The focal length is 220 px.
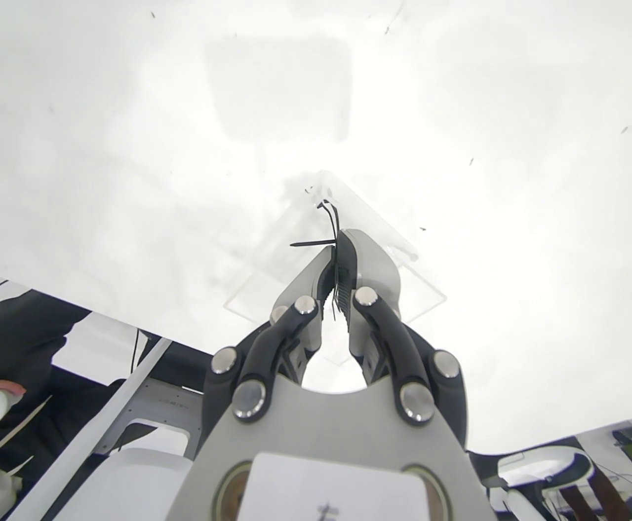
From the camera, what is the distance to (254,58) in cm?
10.3

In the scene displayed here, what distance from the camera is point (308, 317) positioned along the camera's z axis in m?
0.084

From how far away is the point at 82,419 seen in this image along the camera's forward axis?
2.098 ft

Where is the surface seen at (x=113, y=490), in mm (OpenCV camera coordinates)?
(-283, 316, 276)

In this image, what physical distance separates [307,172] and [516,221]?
0.140 meters

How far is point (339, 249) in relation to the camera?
0.116 metres

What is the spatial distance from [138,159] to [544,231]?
0.852 ft

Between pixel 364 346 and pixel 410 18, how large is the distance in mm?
140

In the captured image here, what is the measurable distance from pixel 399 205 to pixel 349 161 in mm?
42

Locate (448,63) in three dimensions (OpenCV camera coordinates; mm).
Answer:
(53, -85, 103)

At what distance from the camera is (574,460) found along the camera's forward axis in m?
1.214

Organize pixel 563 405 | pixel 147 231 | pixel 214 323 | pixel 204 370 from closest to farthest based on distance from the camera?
pixel 147 231 → pixel 214 323 → pixel 563 405 → pixel 204 370

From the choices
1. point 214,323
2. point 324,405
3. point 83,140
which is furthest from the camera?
point 214,323

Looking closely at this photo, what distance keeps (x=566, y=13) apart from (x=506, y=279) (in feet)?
0.505

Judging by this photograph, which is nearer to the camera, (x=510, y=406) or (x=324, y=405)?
(x=324, y=405)

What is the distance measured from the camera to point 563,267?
165 millimetres

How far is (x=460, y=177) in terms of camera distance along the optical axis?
0.429 ft

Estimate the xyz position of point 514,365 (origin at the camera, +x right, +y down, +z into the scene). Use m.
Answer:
(0.191, 0.130, 0.234)

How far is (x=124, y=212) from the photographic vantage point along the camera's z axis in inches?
5.70

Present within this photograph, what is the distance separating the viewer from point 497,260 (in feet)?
0.532

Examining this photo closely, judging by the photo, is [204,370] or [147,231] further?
[204,370]

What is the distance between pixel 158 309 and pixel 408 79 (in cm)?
25.1

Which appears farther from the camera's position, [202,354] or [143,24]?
[202,354]
